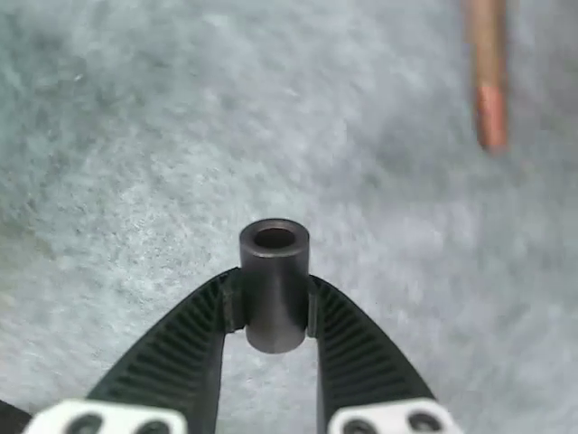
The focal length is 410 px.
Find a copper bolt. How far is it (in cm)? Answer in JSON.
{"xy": [486, 14], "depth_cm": 13.3}
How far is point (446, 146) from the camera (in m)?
0.164
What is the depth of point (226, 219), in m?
0.183
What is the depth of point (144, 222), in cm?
18.5
